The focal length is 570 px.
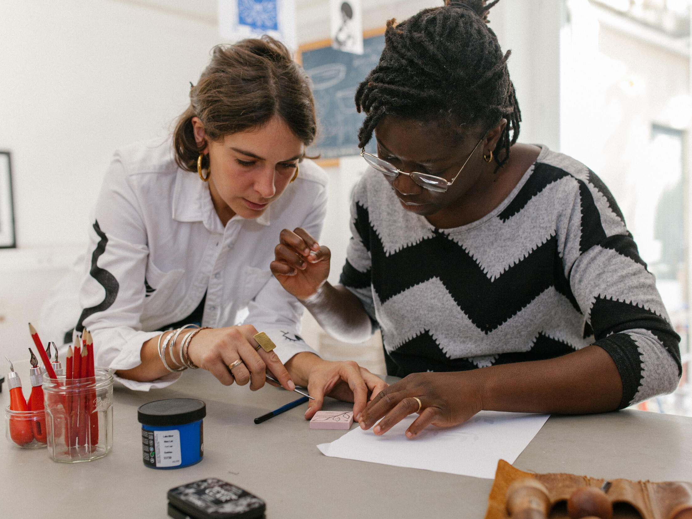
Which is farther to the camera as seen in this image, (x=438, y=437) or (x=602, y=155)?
(x=602, y=155)

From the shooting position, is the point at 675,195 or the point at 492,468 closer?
the point at 492,468

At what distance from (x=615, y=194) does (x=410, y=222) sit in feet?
6.33

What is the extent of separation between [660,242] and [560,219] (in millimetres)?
2306

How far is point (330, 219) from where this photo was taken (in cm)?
313

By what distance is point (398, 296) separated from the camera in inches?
51.9

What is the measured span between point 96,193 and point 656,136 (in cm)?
305

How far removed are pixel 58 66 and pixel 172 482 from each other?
2812 millimetres

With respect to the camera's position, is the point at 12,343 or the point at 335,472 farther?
the point at 12,343

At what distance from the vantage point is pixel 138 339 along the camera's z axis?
1141 mm

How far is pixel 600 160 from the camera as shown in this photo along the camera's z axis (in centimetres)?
282

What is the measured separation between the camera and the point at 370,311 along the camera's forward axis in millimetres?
1477

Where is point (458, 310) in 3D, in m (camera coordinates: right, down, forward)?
(0.24, 0.11, 1.23)

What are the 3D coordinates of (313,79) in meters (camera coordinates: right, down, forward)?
(-0.18, -0.98, 3.14)

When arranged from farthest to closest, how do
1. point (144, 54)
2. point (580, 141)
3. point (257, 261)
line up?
point (144, 54) → point (580, 141) → point (257, 261)

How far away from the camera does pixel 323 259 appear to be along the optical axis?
1.28 metres

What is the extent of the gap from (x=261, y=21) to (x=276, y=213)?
126 cm

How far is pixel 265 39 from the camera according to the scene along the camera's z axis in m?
1.37

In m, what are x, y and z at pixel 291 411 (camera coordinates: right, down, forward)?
(-0.10, 0.28, 1.05)

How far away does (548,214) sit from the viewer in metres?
1.14

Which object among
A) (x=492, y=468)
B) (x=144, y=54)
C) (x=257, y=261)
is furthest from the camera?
(x=144, y=54)

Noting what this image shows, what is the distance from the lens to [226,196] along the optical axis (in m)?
1.31

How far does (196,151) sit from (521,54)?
1734 mm
